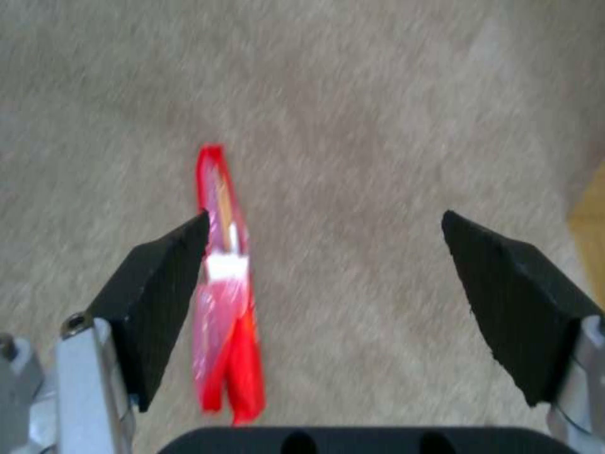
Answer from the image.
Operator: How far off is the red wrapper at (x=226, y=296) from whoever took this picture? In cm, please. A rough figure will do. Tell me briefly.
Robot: It's 32 centimetres away.
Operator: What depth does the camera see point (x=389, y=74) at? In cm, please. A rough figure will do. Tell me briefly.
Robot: Somewhere near 43 centimetres.
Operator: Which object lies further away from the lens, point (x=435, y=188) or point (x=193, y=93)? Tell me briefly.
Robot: The more distant is point (x=435, y=188).
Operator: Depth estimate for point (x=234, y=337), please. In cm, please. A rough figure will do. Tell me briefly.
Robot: Depth: 33 centimetres.
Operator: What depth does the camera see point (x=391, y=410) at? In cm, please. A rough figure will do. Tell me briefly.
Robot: It's 43 centimetres away.
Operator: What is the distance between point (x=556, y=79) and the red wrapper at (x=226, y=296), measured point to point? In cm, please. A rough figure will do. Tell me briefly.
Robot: Close to 66 centimetres.
